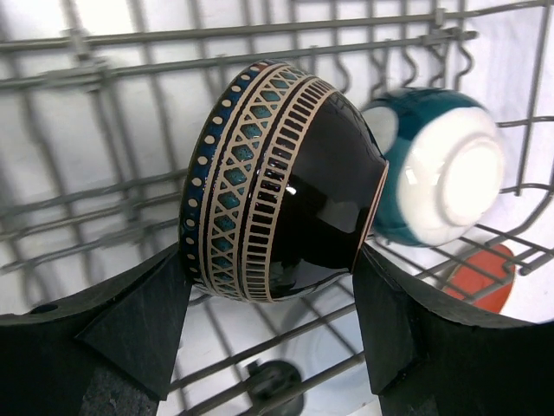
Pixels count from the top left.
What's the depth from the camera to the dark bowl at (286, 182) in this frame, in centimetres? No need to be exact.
approx. 11 centimetres
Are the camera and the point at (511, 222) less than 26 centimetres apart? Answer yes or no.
no
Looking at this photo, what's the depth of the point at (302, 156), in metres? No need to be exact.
approx. 0.11 metres
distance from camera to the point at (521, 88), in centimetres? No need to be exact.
approx. 32 centimetres
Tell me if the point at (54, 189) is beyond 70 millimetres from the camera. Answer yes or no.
yes
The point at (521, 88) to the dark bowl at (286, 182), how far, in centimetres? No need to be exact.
approx. 32 centimetres
